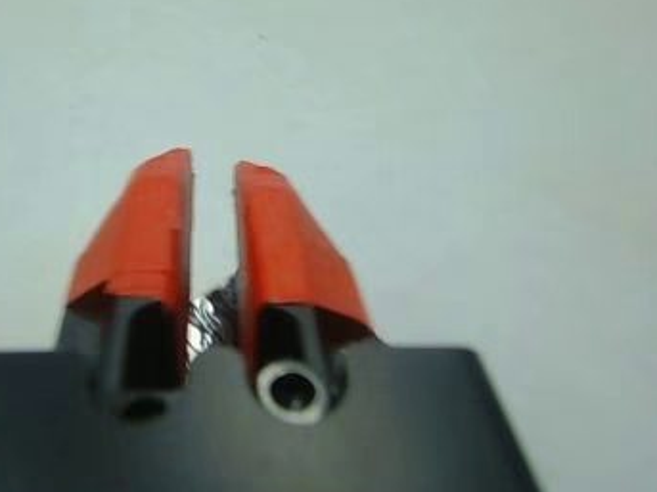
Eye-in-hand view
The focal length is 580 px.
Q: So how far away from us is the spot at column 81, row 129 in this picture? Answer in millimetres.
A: 204 millimetres.
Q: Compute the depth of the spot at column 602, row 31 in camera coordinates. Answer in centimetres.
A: 40.1 centimetres.
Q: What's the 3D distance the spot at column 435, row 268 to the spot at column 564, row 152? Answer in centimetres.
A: 10.9 centimetres.
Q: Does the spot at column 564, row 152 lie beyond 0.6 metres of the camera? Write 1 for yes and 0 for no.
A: 0
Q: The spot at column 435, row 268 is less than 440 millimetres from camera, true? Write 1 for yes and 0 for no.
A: 1
